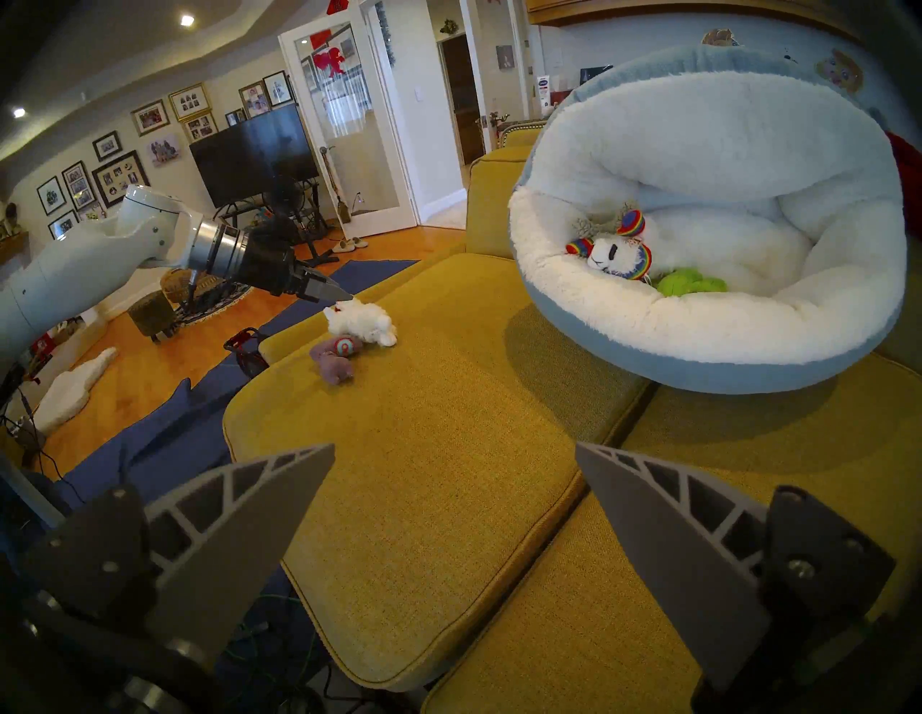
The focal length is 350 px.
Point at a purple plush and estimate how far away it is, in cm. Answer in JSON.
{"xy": [331, 353], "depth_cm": 55.9}
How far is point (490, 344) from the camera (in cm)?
53.9
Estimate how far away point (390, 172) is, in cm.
333.1
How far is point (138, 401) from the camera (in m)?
1.993
